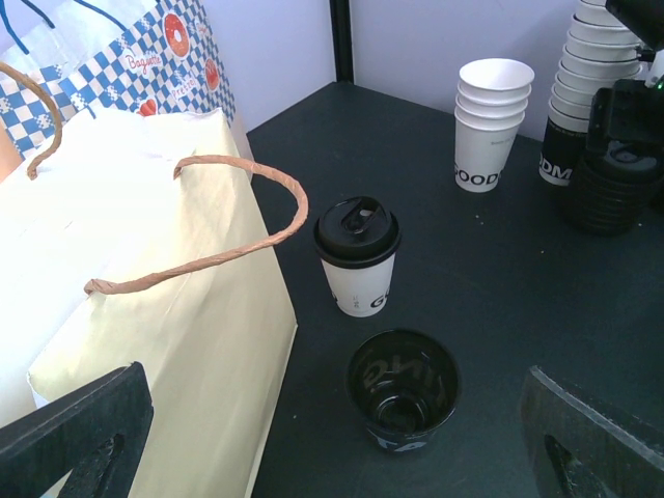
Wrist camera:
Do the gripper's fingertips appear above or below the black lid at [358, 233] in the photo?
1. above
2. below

2.

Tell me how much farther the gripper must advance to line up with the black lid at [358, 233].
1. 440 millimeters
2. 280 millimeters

2.

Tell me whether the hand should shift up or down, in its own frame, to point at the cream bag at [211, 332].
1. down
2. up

1.

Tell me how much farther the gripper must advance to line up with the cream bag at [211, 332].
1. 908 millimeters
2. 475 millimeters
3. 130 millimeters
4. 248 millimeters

3.

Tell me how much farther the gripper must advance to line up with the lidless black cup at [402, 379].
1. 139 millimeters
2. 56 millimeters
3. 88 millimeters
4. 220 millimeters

4.

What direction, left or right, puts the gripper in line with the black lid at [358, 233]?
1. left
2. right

2.

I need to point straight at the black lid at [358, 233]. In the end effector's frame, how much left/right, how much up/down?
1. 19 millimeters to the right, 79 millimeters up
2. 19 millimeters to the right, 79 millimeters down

2.

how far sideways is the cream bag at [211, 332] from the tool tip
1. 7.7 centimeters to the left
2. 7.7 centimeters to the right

1.

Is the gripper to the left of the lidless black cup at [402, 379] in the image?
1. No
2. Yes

2.

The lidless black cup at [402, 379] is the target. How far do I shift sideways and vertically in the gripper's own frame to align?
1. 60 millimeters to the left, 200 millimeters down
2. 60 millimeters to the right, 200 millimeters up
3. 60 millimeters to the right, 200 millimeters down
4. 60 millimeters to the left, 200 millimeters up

3.

